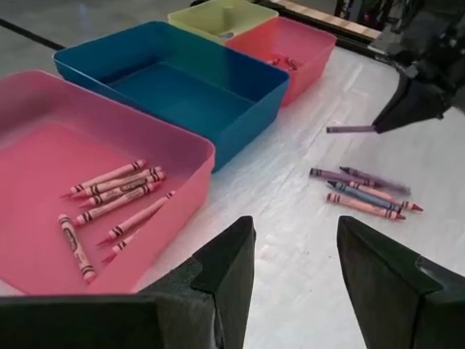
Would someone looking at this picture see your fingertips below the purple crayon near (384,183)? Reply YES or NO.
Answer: YES
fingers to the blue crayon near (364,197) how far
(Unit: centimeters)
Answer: 29.1cm
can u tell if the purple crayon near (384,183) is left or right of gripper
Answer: right
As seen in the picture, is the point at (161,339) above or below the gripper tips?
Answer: below
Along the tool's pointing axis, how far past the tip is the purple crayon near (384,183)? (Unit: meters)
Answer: 0.284m
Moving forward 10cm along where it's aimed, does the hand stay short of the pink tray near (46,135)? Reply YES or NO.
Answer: YES
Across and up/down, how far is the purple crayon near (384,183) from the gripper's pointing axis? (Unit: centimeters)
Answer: right 14.1cm, down 9.1cm
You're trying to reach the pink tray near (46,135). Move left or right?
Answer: left
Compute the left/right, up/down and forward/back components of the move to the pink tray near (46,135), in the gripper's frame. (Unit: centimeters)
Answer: left 28.0cm, down 2.5cm, forward 27.6cm
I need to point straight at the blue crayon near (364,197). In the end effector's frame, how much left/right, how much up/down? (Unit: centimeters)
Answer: right 10.8cm, down 9.6cm
